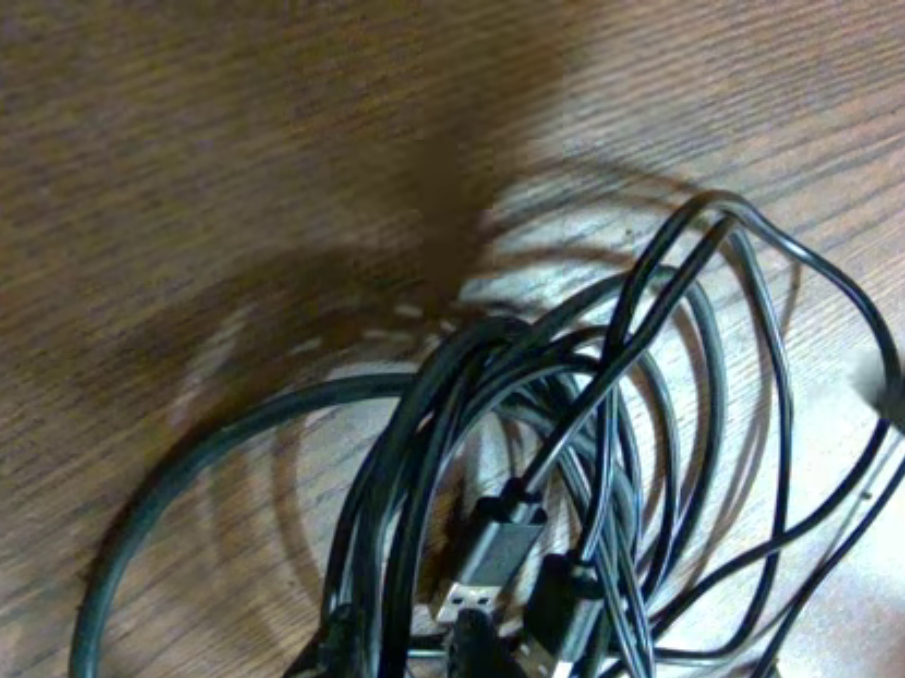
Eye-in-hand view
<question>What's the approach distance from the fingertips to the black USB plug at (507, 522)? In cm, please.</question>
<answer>Approximately 3.9 centimeters.</answer>
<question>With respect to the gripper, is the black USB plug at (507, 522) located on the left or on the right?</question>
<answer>Right.</answer>
